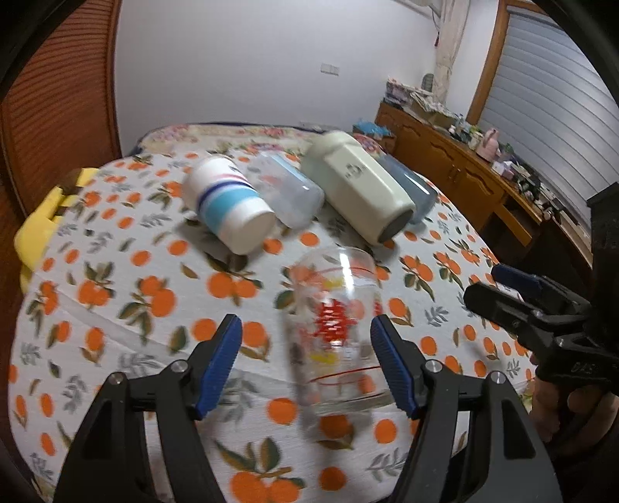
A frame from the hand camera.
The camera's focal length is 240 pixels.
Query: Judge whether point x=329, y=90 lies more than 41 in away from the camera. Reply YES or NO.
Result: YES
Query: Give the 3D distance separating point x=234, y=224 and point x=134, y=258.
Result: 4.4 in
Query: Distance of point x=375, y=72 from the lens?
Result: 65.4 in
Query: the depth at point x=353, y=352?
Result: 4.8 in
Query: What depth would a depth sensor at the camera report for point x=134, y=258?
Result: 7.3 in
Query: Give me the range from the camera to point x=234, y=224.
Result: 7.2 in
